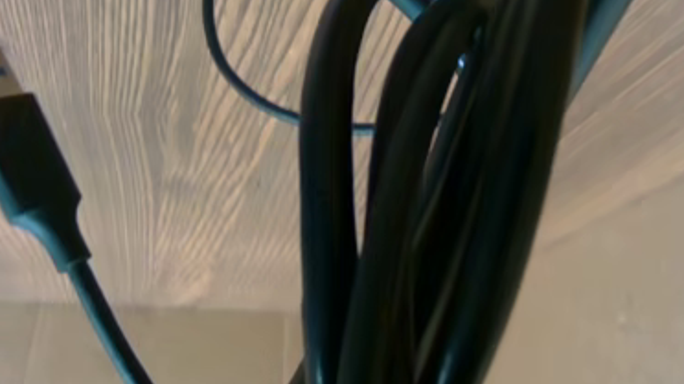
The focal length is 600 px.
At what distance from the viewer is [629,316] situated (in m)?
0.583

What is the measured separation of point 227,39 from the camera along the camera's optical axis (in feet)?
1.109

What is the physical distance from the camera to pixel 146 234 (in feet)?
2.140

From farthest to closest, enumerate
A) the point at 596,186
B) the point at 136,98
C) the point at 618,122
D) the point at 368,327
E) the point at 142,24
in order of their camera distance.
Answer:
the point at 596,186
the point at 618,122
the point at 136,98
the point at 142,24
the point at 368,327

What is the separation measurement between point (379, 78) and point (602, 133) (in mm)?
193

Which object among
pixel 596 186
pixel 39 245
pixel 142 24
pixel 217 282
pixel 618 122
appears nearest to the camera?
pixel 142 24

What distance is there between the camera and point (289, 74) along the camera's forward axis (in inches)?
14.58

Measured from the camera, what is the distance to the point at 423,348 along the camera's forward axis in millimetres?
76

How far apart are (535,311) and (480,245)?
0.706 meters

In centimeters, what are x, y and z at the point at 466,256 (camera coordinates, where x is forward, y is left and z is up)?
(7.7, -1.6, -0.8)

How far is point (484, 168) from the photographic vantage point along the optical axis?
77 mm

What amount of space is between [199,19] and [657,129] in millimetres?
344

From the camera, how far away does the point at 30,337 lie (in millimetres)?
933

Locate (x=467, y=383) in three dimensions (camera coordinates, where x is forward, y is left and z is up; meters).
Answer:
(0.074, -0.016, -0.023)

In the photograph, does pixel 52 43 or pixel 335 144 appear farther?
pixel 52 43

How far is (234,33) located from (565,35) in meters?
0.283

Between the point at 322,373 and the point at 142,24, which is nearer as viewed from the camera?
the point at 322,373

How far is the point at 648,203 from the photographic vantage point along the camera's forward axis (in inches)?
22.38

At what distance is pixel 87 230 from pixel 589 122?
50.0 cm

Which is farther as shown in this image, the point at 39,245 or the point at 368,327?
the point at 39,245

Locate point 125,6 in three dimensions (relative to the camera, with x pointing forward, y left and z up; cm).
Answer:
(31.2, 11.2, 9.7)

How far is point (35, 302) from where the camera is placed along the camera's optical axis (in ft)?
3.114

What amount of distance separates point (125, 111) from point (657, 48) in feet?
1.133
